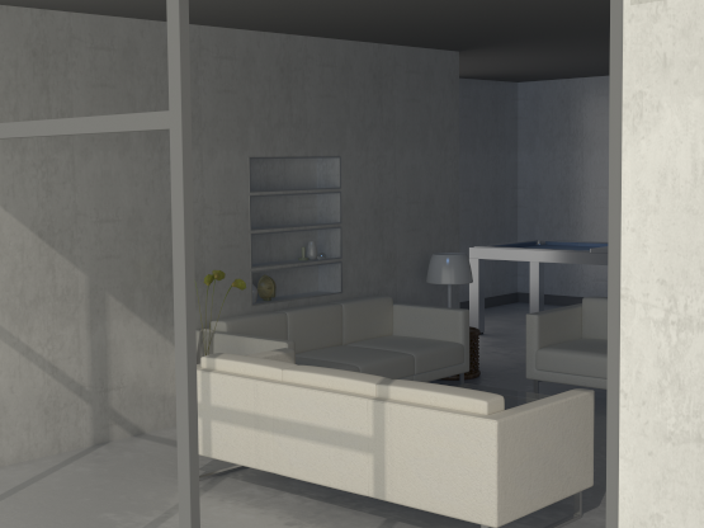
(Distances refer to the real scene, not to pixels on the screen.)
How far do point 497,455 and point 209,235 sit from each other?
3119mm

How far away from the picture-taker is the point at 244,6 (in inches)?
246

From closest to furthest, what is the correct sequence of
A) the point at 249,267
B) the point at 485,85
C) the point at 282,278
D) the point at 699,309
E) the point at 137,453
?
the point at 699,309 < the point at 137,453 < the point at 249,267 < the point at 282,278 < the point at 485,85

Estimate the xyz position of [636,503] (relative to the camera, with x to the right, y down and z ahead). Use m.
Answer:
(0.54, 0.46, 2.23)

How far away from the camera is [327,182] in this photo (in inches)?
322

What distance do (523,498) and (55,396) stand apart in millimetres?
2839

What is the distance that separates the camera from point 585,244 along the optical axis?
36.2 ft

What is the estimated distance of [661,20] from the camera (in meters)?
2.13

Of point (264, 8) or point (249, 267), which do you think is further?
point (249, 267)

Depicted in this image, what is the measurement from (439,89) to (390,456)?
184 inches

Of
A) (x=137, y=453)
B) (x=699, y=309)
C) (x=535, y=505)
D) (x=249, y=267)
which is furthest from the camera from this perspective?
(x=249, y=267)

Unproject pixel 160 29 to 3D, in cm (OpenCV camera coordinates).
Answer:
(-116, -142, 673)

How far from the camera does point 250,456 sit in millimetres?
5446

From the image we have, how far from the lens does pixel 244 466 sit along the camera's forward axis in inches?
237

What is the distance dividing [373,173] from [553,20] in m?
1.78

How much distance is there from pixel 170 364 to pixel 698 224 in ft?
17.0

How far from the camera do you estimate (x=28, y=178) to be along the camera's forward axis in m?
6.05

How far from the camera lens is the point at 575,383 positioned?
24.6 ft

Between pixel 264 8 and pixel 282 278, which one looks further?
pixel 282 278

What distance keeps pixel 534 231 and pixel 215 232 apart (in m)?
6.51

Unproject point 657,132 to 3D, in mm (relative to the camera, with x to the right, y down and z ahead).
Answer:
(561, -243, 2147)

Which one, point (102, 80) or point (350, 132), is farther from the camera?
point (350, 132)

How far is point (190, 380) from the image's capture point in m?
3.05
